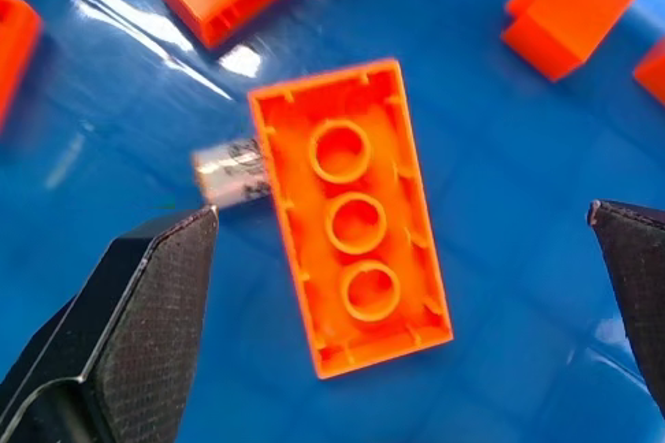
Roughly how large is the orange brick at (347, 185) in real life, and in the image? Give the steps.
True span ≈ 6.4 cm
Opposite edges: (322, 76), (388, 358)
Span in pixels = sqrt((388 - 322)^2 + (358 - 76)^2) = 290 px
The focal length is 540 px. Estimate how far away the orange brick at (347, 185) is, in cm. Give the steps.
Depth = focal length * true span / span in pixels = 540 * 6.4 / 290 = 11.9 cm
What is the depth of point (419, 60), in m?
0.15
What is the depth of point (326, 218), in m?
0.12
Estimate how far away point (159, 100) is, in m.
0.14
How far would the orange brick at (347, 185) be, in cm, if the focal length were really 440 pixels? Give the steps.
Depth = focal length * true span / span in pixels = 440 * 6.4 / 290 = 9.7 cm
